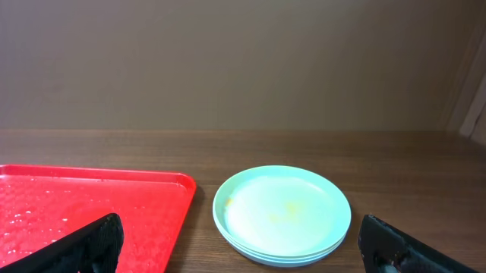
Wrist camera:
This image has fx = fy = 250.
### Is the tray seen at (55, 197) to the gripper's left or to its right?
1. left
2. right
1.

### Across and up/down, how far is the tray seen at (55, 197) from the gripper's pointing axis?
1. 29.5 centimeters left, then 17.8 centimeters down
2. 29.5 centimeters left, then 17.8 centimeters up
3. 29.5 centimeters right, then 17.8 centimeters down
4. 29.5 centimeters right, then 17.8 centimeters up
1.

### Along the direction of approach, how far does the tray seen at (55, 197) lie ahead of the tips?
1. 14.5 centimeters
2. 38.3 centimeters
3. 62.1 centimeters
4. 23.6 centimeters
4.

